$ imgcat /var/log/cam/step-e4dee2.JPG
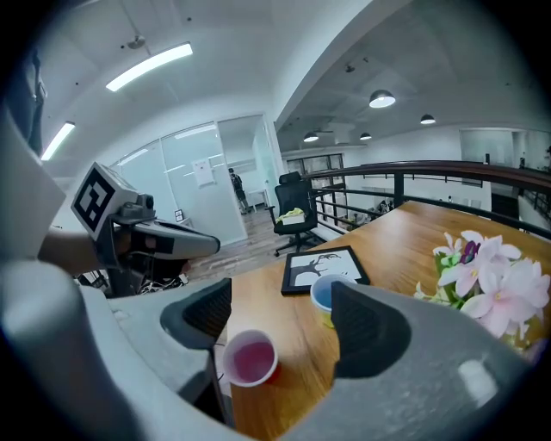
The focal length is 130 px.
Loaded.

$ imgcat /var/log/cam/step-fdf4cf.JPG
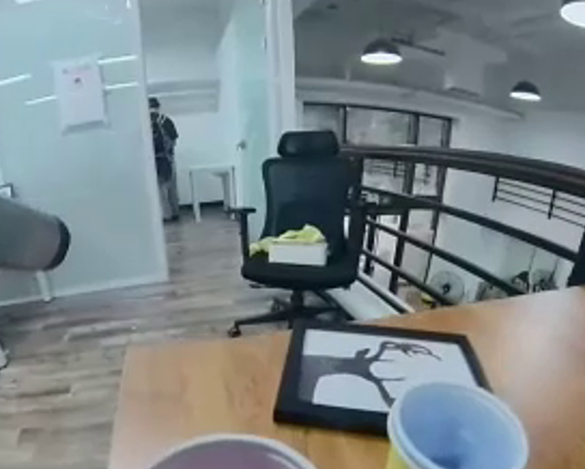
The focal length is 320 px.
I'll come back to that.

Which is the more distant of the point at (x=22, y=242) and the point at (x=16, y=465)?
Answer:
the point at (x=16, y=465)
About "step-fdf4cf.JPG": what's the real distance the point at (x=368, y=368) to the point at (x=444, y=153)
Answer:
128 cm
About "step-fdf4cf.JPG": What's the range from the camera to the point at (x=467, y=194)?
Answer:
723 cm
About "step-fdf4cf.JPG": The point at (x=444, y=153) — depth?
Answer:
137 cm
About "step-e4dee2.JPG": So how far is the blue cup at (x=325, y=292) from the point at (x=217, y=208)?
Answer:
253 cm
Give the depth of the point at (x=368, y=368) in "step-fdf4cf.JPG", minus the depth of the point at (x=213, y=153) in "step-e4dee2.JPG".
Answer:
-186 cm
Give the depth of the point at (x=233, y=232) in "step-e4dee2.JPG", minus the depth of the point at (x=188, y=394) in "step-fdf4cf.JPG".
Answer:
233 cm
